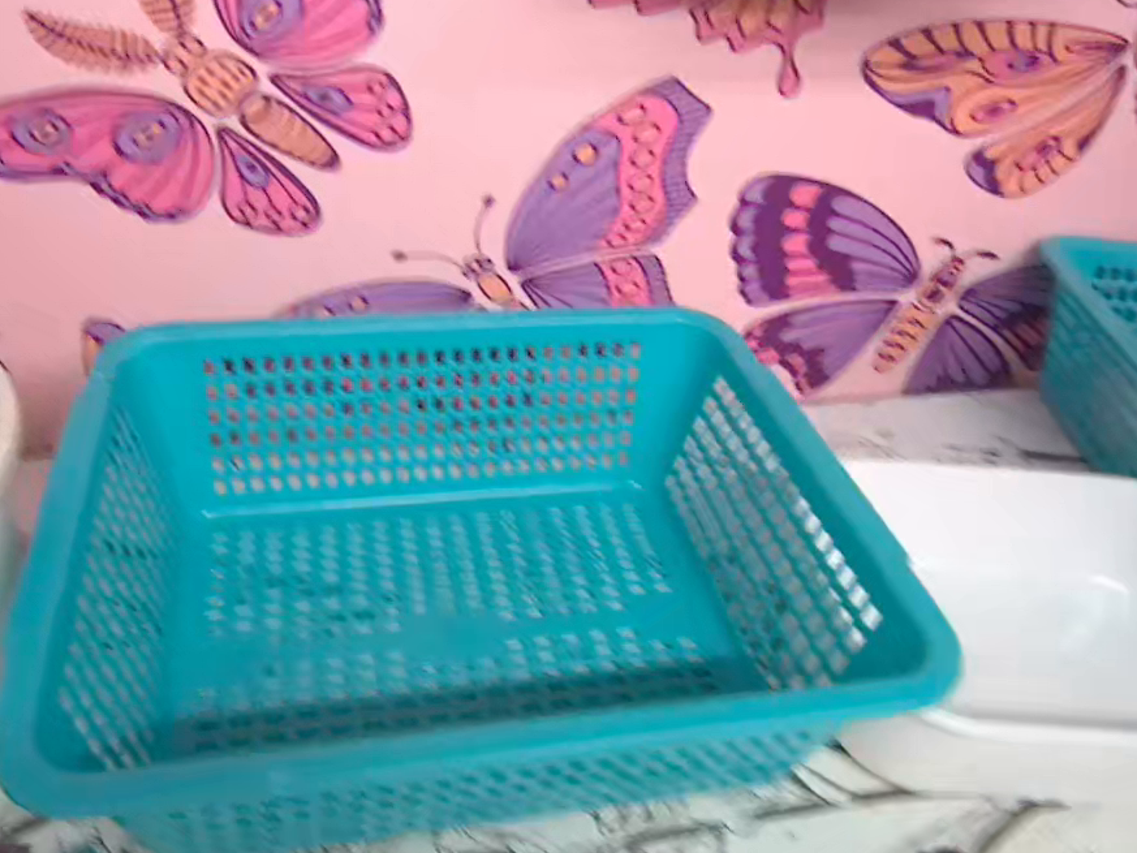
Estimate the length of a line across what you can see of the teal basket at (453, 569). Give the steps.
True size ≈ 35.4 cm
Edge pixels: (16, 605), (901, 549)
Size in pixels = √((901 - 16)² + (605 - 549)²) = 887 px
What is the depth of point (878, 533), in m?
0.381
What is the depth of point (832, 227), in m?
0.586
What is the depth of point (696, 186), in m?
0.553
